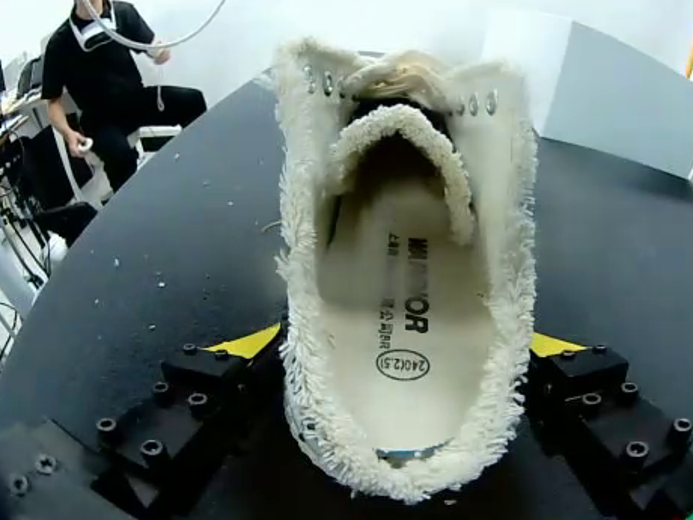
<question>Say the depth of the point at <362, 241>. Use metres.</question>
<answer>About 0.130 m</answer>
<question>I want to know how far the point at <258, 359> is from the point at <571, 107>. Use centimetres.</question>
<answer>About 36.1 cm</answer>
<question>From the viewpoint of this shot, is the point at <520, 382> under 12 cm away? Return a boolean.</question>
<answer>True</answer>
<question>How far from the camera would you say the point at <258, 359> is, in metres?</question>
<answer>About 0.089 m</answer>
